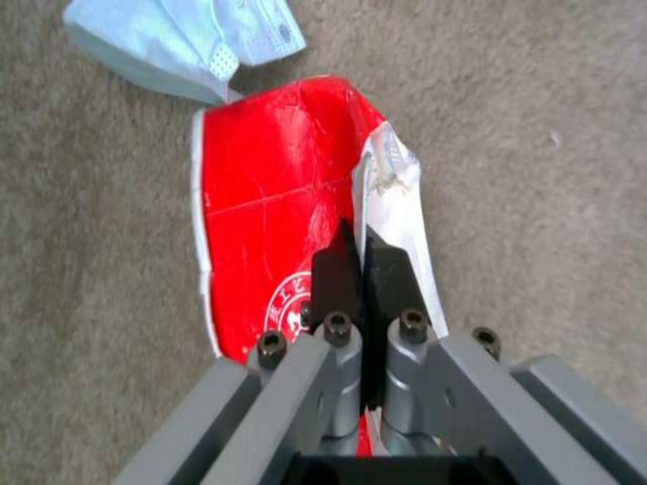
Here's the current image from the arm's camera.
[request] Find the distance between the surface at (435, 151) and the camera. I need it in millimetres. Number only.
[reply] 159
[request] Find the distance between the surface at (353, 327) and the camera. I need it in millimetres. Number only.
[reply] 91
[request] Depth ordering question: the surface at (413, 357) in front of the surface at (536, 90) relative to the camera?
[reply] yes
[request] Give an estimate of the distance between the surface at (353, 327) and the surface at (53, 236). I need it in millimetres. Number only.
[reply] 181
[request] Between the surface at (493, 186) and the surface at (53, 236), which is nearer the lens?
[reply] surface at (493, 186)
[request] What is the depth value of the surface at (414, 91) in millimetres? Number only.
[reply] 159
[request] dist the surface at (414, 91) to the surface at (536, 90) in millimetres? Number only.
[reply] 56
